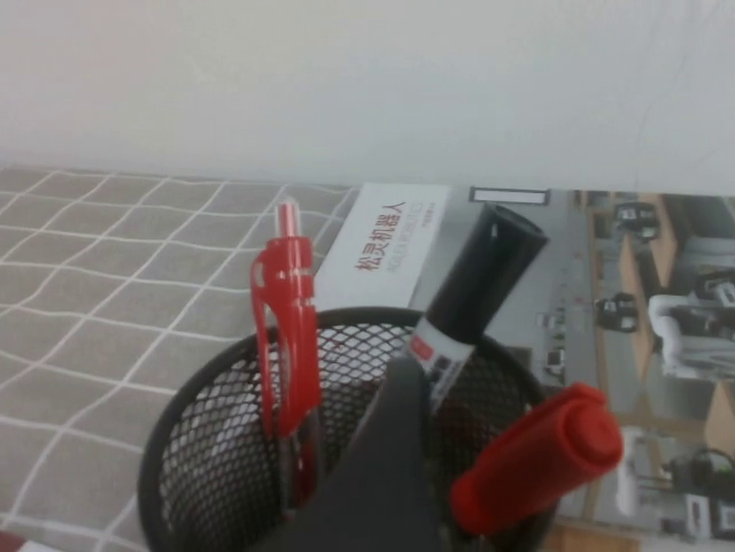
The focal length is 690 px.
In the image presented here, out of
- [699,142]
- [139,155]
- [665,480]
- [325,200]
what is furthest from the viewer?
[139,155]

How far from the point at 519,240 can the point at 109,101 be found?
0.43 meters

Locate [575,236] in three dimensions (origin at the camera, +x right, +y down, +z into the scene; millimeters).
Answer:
(109, -24, 349)

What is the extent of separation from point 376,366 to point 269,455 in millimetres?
39

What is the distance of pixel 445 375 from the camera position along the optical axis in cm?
16.6

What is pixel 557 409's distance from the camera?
0.377 feet

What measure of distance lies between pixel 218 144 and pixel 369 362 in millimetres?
346

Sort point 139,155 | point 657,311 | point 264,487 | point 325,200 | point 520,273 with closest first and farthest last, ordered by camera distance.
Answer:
point 520,273 < point 264,487 < point 657,311 < point 325,200 < point 139,155

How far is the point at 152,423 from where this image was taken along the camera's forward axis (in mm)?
302

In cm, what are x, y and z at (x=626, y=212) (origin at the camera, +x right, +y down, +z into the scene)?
(13.9, -3.7, 36.1)

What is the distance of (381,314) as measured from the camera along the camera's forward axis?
19.0cm

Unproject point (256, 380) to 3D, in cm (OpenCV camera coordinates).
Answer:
(-2.7, 2.6, 18.7)

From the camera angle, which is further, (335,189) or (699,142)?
(335,189)

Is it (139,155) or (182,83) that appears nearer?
(182,83)

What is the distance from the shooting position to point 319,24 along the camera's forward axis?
424 mm

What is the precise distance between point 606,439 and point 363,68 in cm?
36.3

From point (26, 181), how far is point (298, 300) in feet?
1.43

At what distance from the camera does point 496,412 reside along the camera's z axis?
0.18 meters

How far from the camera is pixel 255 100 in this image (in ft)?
1.54

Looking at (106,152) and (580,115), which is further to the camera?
(106,152)

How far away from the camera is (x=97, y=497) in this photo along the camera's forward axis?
0.889 ft

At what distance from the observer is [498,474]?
0.13 m

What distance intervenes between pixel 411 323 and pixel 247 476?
62 mm
